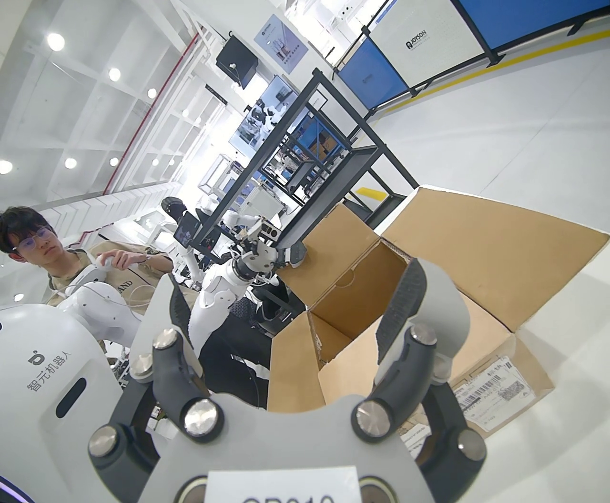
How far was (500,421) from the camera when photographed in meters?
0.266

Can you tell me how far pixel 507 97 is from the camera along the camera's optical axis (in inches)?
60.20

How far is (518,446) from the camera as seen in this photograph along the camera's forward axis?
24.9 cm

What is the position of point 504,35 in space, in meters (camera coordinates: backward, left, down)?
(-1.713, -1.842, -1.942)

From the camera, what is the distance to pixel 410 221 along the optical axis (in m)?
0.412

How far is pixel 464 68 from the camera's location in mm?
2258

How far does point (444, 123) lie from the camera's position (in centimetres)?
203.3

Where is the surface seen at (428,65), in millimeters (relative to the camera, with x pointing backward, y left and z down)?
(-2537, -1584, -2256)

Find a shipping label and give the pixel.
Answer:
(496, 385)

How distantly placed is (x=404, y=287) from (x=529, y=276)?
220mm

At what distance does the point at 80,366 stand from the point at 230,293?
0.964ft

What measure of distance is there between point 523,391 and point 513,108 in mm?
2085

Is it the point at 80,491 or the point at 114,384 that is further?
the point at 114,384

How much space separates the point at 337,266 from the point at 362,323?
0.161 meters

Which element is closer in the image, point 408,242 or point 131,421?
point 131,421

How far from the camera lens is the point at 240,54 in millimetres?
3226

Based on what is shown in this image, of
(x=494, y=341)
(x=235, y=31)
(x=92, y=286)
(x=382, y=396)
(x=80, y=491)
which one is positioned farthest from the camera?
(x=235, y=31)

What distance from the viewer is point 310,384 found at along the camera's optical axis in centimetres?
36.2
